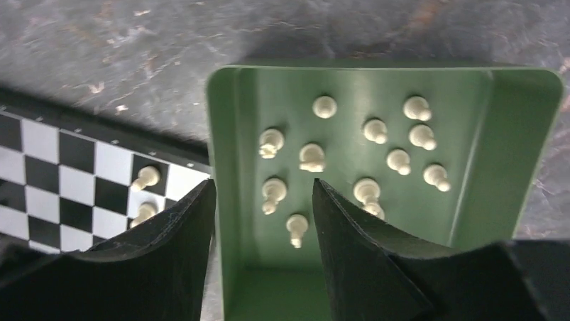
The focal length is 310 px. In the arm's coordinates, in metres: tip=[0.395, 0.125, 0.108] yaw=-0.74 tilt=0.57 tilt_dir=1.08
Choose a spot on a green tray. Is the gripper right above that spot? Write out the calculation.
Green tray: at (493, 102)
Where the gripper would land: (282, 137)
Gap right in the picture ≈ 0.140 m
Gap up in the picture ≈ 0.029 m
Picture right, in the arm's axes = (cos(yaw), sin(yaw)) = (cos(-0.74), sin(-0.74)) = (0.738, -0.674)
Picture up, in the arm's axes = (-sin(yaw), cos(yaw)) = (0.674, 0.738)
Move = gap right · picture right + gap up · picture up = 0.140 · (0.738, -0.674) + 0.029 · (0.674, 0.738) = (0.123, -0.073) m
Target = tip + move = (0.395, 0.125) + (0.123, -0.073) = (0.518, 0.052) m
Distance to move = √(0.123² + (-0.073)²) = 0.143 m
Lined up (within 0.02 m)? 0.143 ≥ 0.02, so no
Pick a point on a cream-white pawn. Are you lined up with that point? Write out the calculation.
Cream-white pawn: at (435, 172)
Where the gripper would land: (282, 137)
Gap right in the picture ≈ 0.113 m
Gap up in the picture ≈ -0.023 m
Picture right, in the arm's axes = (cos(yaw), sin(yaw)) = (cos(-0.74), sin(-0.74)) = (0.738, -0.674)
Picture up, in the arm's axes = (-sin(yaw), cos(yaw)) = (0.674, 0.738)
Move = gap right · picture right + gap up · picture up = 0.113 · (0.738, -0.674) + (-0.023) · (0.674, 0.738) = (0.068, -0.093) m
Target = tip + move = (0.395, 0.125) + (0.068, -0.093) = (0.463, 0.032) m
Distance to move = √(0.068² + (-0.093)²) = 0.115 m
Lined up (within 0.02 m)? 0.115 ≥ 0.02, so no
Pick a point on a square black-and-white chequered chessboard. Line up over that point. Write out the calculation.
Square black-and-white chequered chessboard: at (61, 175)
Where the gripper would land: (282, 137)
Gap right in the picture ≈ -0.189 m
Gap up in the picture ≈ -0.037 m
Picture right, in the arm's axes = (cos(yaw), sin(yaw)) = (cos(-0.74), sin(-0.74)) = (0.738, -0.674)
Picture up, in the arm's axes = (-sin(yaw), cos(yaw)) = (0.674, 0.738)
Move = gap right · picture right + gap up · picture up = -0.189 · (0.738, -0.674) + (-0.037) · (0.674, 0.738) = (-0.164, 0.100) m
Target = tip + move = (0.395, 0.125) + (-0.164, 0.100) = (0.231, 0.225) m
Distance to move = √((-0.164)² + 0.100²) = 0.192 m
Lined up already (within 0.02 m)? 0.192 ≥ 0.02, so no
